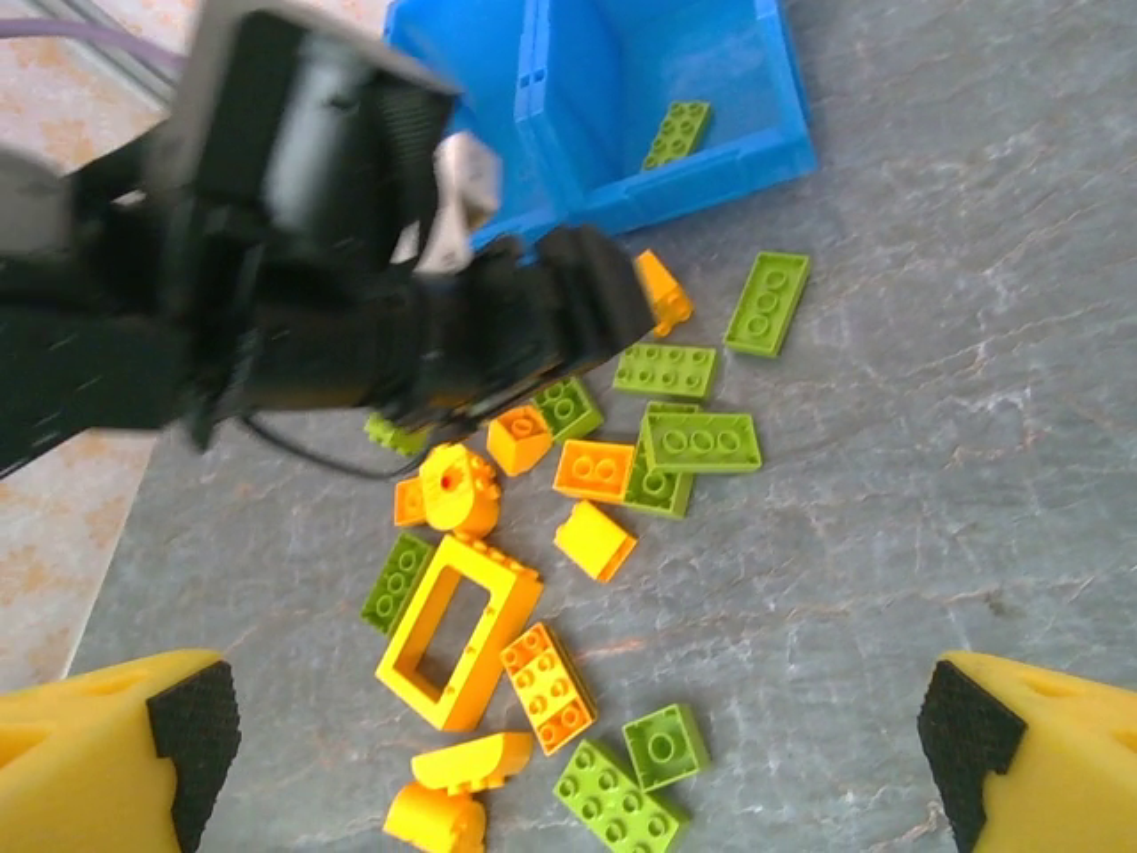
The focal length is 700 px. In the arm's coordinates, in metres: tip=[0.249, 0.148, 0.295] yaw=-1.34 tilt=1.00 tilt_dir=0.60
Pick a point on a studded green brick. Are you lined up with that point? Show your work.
Studded green brick: pixel (404, 567)
Spot straight below the gripper: (883, 733)
Gap right in the picture ≈ -0.277 m
Gap up in the picture ≈ 0.105 m
Picture right, in the arm's axes = (cos(yaw), sin(yaw)) = (cos(-1.34), sin(-1.34)) = (0.229, -0.973)
Picture up, in the arm's axes = (-sin(yaw), cos(yaw)) = (0.973, 0.229)
Move = gap right * picture right + gap up * picture up = -0.277 * (0.229, -0.973) + 0.105 * (0.973, 0.229) = (0.039, 0.294) m
New position = tip + move = (0.249, 0.148) + (0.039, 0.294) = (0.288, 0.442) m
Length of the move = sqrt(0.039^2 + 0.294^2) = 0.297 m
Lined up (within 0.02 m)? 0.297 >= 0.02, so no
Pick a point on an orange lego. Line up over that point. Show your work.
Orange lego: pixel (594, 471)
Spot straight below the gripper: (883, 733)
Gap right in the picture ≈ -0.135 m
Gap up in the picture ≈ 0.147 m
Picture right, in the arm's axes = (cos(yaw), sin(yaw)) = (cos(-1.34), sin(-1.34)) = (0.229, -0.973)
Picture up, in the arm's axes = (-sin(yaw), cos(yaw)) = (0.973, 0.229)
Move = gap right * picture right + gap up * picture up = -0.135 * (0.229, -0.973) + 0.147 * (0.973, 0.229) = (0.112, 0.165) m
New position = tip + move = (0.249, 0.148) + (0.112, 0.165) = (0.361, 0.313) m
Length of the move = sqrt(0.112^2 + 0.165^2) = 0.199 m
Lined up already (within 0.02 m)? 0.199 >= 0.02, so no
